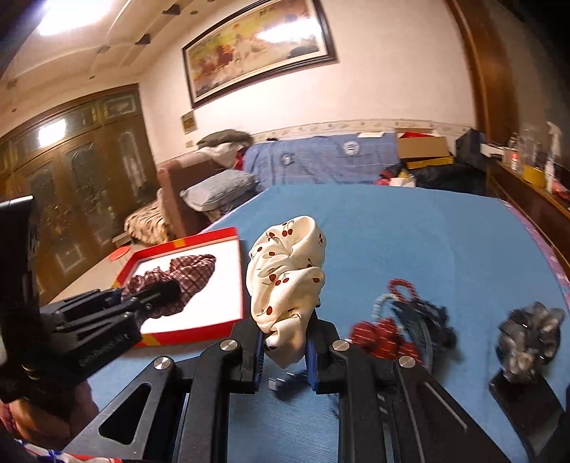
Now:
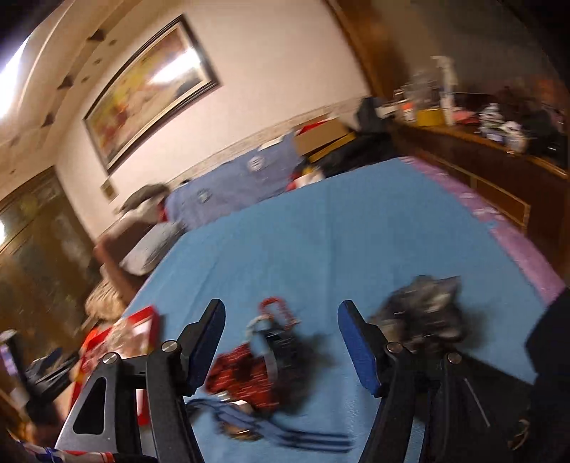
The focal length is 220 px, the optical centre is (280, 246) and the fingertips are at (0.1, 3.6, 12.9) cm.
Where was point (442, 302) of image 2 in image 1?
[553, 325]
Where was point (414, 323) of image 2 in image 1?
[532, 339]
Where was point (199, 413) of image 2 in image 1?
[310, 388]
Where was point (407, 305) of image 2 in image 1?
[530, 323]
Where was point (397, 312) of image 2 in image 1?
[525, 326]
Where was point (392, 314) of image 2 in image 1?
[522, 327]
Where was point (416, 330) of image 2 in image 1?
[532, 345]
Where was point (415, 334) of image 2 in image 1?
[530, 348]
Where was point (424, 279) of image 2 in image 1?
[540, 306]
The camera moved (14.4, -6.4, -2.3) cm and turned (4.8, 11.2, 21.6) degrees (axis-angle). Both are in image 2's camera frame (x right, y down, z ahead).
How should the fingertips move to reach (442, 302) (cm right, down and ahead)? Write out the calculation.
Same point in image 1: (553, 325)
Lens distortion: too large to triangulate
Depth by eye ≈ 13.9 cm
Right of the camera ≈ 13.2 cm
Down from the camera ≈ 4.6 cm
Offset = (right, down, depth) − fingertips = (13.2, 4.6, 13.9) − (0.1, 3.6, 12.9) = (13.1, 1.0, 1.0) cm
Would closing now pinch that exact spot? no
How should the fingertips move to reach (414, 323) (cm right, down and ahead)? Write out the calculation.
Same point in image 1: (532, 339)
Lens distortion: too large to triangulate
Depth by eye ≈ 15.7 cm
Right of the camera ≈ 11.8 cm
Down from the camera ≈ 6.7 cm
Offset = (right, down, depth) − fingertips = (11.8, 6.7, 15.7) − (0.1, 3.6, 12.9) = (11.7, 3.1, 2.8) cm
Would closing now pinch that exact spot? no
